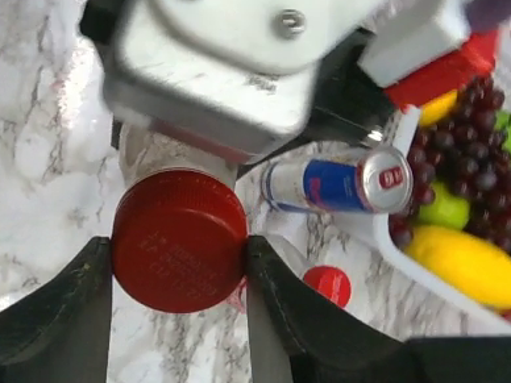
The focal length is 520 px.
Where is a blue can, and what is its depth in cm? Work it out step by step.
Position in the image: (354, 180)
Endpoints: (336, 154), (336, 211)
Apparent span = 211 - 154 = 57 px
True span ≈ 4.5 cm
Distance = focal length * true span / apparent span = 520 * 4.5 / 57 = 41.1 cm
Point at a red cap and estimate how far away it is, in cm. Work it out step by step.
Position in the image: (179, 233)
Endpoints: (179, 170), (179, 312)
Apparent span = 312 - 170 = 142 px
True span ≈ 4.1 cm
Distance = focal length * true span / apparent span = 520 * 4.1 / 142 = 15.0 cm
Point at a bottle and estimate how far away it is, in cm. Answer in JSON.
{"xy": [325, 279], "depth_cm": 32.4}
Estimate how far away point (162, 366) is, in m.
0.439
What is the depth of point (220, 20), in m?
0.099
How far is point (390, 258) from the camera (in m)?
0.424
